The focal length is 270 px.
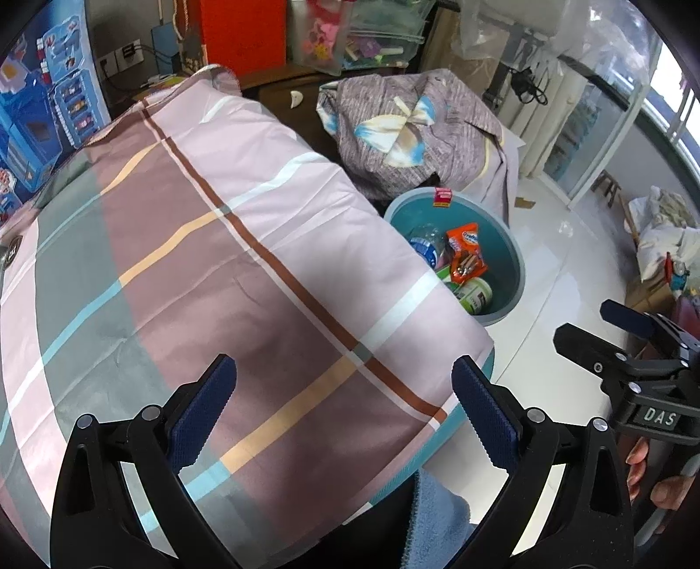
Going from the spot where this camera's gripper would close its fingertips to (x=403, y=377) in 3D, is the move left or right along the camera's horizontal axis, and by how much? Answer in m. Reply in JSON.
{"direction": "right", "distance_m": 0.047}

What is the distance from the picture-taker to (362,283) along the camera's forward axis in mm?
224

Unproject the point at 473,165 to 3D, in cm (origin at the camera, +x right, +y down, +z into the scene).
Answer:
(24.4, -22.2, 42.1)

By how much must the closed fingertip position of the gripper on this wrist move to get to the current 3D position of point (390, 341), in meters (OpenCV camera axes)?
(0.038, 0.010, 0.074)

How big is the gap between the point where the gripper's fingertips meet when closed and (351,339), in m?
0.08

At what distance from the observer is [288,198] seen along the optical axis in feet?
0.89

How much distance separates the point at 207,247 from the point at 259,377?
13.5 centimetres

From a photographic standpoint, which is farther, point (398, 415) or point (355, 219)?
point (355, 219)

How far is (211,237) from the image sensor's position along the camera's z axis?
24.2 cm

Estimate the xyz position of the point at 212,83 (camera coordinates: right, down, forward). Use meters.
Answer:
(-0.244, -0.378, 0.357)

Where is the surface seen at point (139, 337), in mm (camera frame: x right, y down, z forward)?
(-179, 47, 186)

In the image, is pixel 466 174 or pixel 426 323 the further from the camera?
pixel 466 174

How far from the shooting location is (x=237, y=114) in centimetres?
29.6

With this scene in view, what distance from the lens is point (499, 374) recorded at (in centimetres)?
69.0

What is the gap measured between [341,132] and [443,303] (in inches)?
14.87

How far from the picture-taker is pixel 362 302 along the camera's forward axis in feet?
0.72

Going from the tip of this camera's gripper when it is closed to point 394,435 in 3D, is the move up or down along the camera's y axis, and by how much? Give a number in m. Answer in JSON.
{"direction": "down", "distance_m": 0.073}

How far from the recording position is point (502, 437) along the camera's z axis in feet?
0.20

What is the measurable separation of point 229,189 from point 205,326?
16.3 cm

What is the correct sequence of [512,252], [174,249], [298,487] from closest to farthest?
[298,487] < [174,249] < [512,252]

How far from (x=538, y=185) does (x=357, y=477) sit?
178.1cm

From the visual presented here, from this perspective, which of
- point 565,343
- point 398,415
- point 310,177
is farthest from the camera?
point 310,177

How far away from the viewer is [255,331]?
0.20m

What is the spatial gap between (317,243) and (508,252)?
1.054 feet

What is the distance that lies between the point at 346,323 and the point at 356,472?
115 mm

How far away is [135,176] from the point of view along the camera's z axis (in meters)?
0.28
